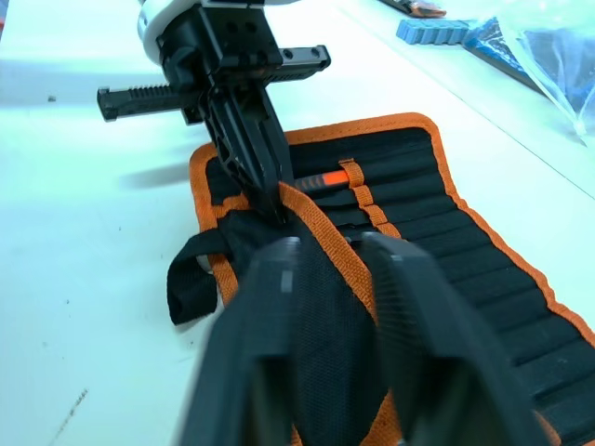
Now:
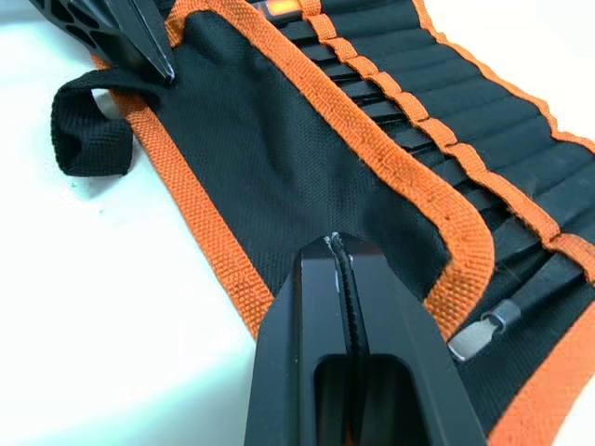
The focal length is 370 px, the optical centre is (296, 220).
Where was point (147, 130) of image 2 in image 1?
[224, 277]
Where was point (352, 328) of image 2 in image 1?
on the gripper
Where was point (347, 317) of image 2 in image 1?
on the gripper
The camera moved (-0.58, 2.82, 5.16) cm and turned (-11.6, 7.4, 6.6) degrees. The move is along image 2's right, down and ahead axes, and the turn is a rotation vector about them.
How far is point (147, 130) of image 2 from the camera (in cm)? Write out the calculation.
In image 1: (224, 277)
Lens distortion: small
Without the rotation = (224, 277) rotated by (11.6, -7.4, -6.6) degrees = (177, 213)
Parallax in y = 213 - 130 = 83 px
Pixels from centre = 213 - 220 = -7 px
Depth = (focal length × move down - pixels from centre × move ahead) / parallax = (370 × 2.82 - (-7) × 5.16) / 83 = (1043.4 - (-36.12)) / 83 = 1079.52 / 83 = 13.0 cm
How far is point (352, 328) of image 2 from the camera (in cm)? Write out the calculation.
In image 1: it moves with the camera, so can't triangulate
Estimated depth ≈ 6.4 cm
